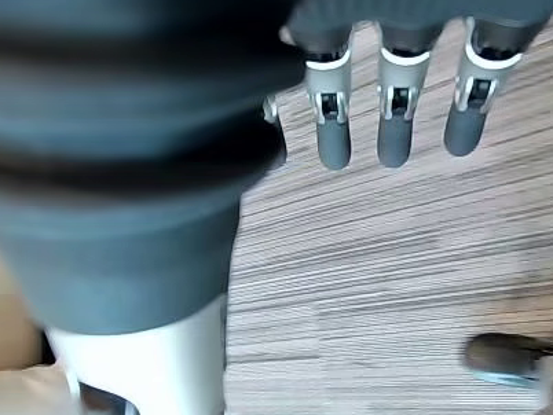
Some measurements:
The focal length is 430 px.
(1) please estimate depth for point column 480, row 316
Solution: 23.7in
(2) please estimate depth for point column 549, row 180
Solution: 22.4in
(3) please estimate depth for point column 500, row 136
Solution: 24.2in
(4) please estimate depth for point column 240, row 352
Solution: 33.5in
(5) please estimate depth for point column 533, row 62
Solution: 23.6in
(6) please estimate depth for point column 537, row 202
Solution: 22.7in
